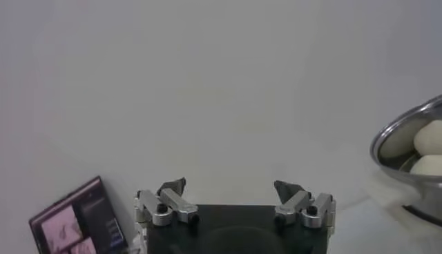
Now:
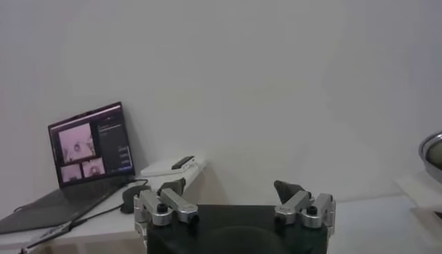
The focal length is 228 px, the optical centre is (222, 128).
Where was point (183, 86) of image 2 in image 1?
[156, 145]
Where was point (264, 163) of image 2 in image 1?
[252, 197]
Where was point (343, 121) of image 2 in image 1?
[310, 139]
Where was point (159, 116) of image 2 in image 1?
[140, 180]
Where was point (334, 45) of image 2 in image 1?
[279, 75]
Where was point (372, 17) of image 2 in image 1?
[302, 45]
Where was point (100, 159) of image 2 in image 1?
[89, 239]
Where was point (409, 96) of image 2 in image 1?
[357, 102]
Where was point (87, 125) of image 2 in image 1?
[69, 208]
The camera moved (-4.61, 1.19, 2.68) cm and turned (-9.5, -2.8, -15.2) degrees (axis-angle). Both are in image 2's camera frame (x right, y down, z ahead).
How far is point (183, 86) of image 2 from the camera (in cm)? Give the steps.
Same point in image 1: (156, 145)
Lens distortion: small
With the camera's turn undone = (156, 145) rotated by (9.5, 2.8, 15.2) degrees = (170, 91)
Shift in x = 170 − 183 = -13 px
Pixels from centre = 170 − 222 = -52 px
Depth = (focal length × move right − pixels from centre × move ahead) / shift = (228 × (-4.61) − (-52) × 2.68) / (-13) = (-1051.08 − (-139.36)) / (-13) = -911.72 / (-13) = 70.1 cm
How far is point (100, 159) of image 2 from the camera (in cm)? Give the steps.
Same point in image 1: (89, 239)
Lens distortion: small
With the camera's turn undone = (89, 239) rotated by (9.5, 2.8, 15.2) degrees = (92, 160)
Shift in x = 92 − 100 = -8 px, too small to triangulate
Depth ≈ 79.9 cm
